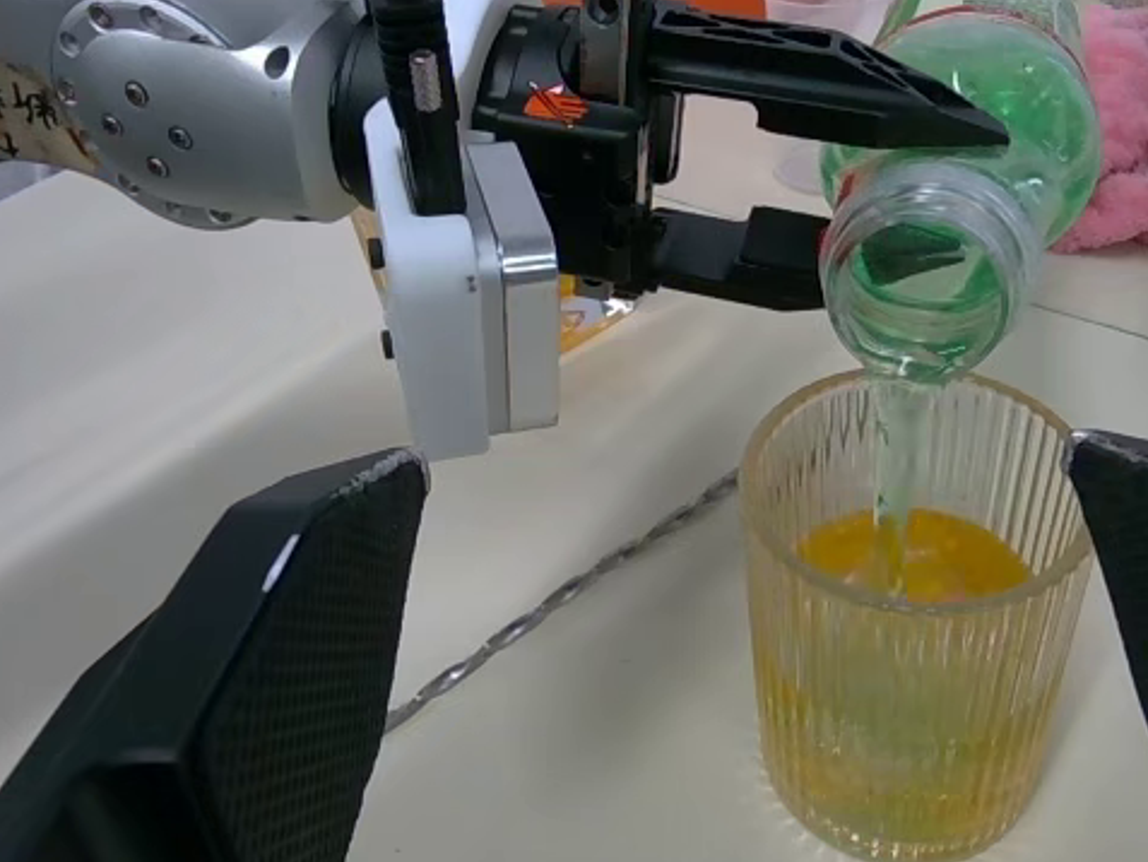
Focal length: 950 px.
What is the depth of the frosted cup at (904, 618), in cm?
18.3
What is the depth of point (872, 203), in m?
0.181
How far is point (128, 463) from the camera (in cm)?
36.2
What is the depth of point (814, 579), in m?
0.171
